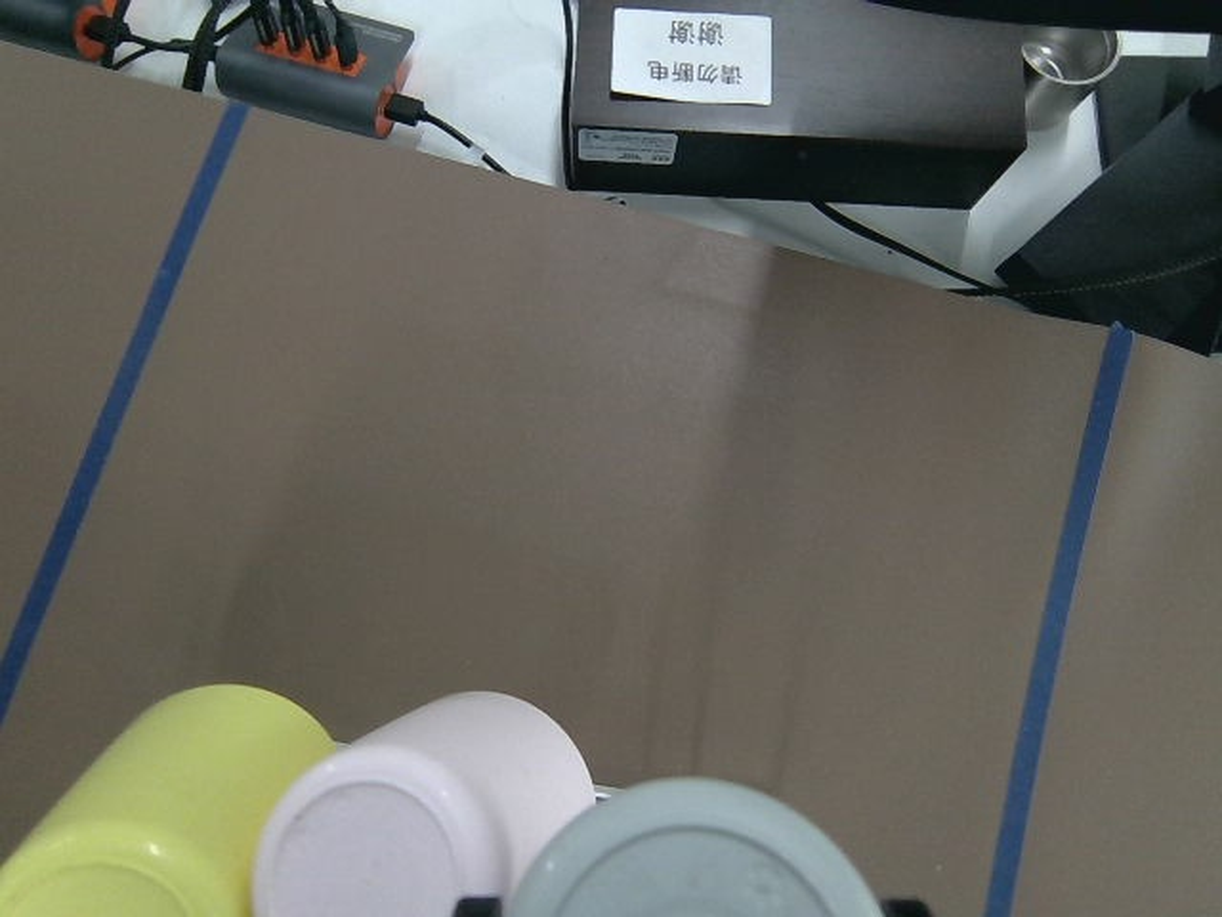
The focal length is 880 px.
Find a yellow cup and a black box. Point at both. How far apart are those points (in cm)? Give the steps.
Yellow cup: at (149, 835), depth: about 19.1 cm
Black box: at (898, 104), depth: about 44.0 cm
Difference across the image: about 35.4 cm
Depth difference = 44.0 - 19.1 = 24.9 cm
Straight-line distance = sqrt(difference across the image^2 + depth difference^2) = sqrt(35.4^2 + 24.9^2) = 43.3 cm
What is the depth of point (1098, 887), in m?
0.343
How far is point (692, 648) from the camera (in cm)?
35.6
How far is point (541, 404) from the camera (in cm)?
37.3
